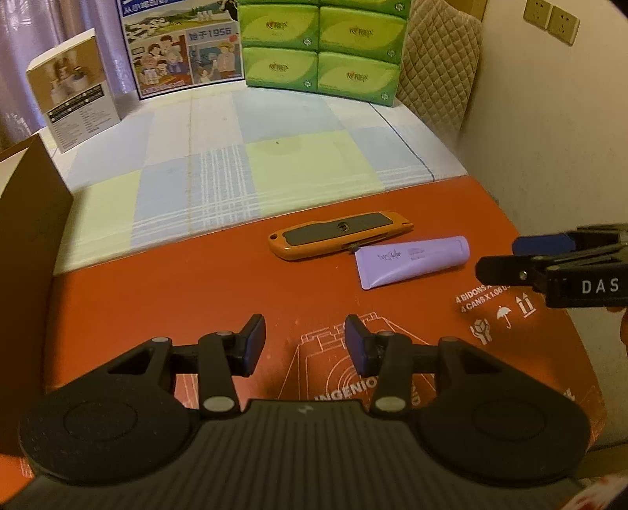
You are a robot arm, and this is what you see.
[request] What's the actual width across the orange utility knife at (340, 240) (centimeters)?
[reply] About 3.2 centimeters, judging by the image.
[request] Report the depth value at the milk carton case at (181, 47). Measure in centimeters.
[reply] About 40.1 centimeters.
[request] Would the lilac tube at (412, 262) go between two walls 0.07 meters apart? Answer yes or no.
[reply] Yes
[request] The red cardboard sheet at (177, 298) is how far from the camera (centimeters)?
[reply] The red cardboard sheet at (177, 298) sits about 24.7 centimeters away.
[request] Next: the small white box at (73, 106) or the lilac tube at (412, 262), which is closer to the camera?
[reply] It looks like the lilac tube is nearer.
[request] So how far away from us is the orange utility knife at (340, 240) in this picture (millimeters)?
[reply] 271 millimeters.
